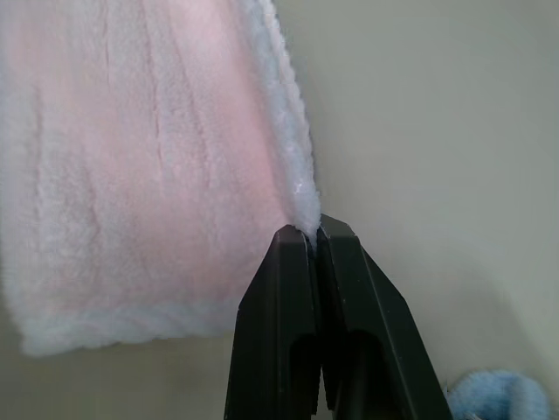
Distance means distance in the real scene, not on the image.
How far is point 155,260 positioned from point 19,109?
0.228ft

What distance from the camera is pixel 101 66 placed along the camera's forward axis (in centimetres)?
12.2

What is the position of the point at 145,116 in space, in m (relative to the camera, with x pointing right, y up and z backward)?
(-0.044, 0.032, -0.117)

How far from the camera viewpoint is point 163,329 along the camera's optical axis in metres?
0.097

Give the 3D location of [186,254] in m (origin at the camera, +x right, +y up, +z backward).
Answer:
(-0.026, -0.013, -0.102)

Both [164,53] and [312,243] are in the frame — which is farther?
[164,53]

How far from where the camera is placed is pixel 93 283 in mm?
98

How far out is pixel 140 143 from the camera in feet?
0.370

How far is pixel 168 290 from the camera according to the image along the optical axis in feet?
0.326

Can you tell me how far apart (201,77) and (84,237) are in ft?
0.220

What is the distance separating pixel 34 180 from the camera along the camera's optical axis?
0.103 metres

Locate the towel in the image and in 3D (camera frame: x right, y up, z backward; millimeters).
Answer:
(141, 175), at (-42, 11, -109)

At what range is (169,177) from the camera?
0.109 meters

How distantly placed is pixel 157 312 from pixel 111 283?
0.052 feet

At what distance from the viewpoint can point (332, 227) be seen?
3.14 inches

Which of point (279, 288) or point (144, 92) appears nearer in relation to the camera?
point (279, 288)

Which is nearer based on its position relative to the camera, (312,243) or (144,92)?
(312,243)
